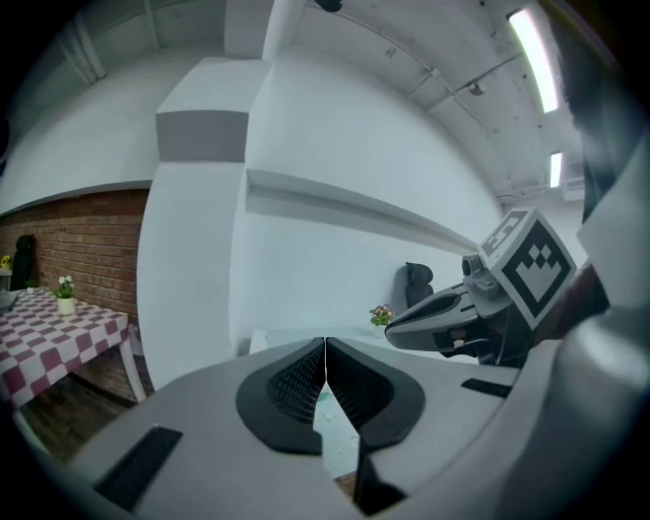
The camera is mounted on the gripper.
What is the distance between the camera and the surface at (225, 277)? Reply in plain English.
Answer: In this image, the depth of the surface at (225, 277) is roughly 0.504m.
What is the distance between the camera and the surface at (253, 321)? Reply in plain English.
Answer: In this image, the depth of the surface at (253, 321) is roughly 0.692m.
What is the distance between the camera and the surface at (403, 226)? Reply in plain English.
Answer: In this image, the depth of the surface at (403, 226) is roughly 1.093m.
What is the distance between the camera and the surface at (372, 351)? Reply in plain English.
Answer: In this image, the depth of the surface at (372, 351) is roughly 0.080m.
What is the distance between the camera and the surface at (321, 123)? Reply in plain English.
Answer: In this image, the depth of the surface at (321, 123) is roughly 0.685m.
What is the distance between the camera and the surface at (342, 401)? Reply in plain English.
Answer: In this image, the depth of the surface at (342, 401) is roughly 0.076m.
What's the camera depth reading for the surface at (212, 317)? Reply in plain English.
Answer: The surface at (212, 317) lies at roughly 0.477m from the camera.
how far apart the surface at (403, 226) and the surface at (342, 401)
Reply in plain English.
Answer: The distance of the surface at (403, 226) from the surface at (342, 401) is about 1.232m.
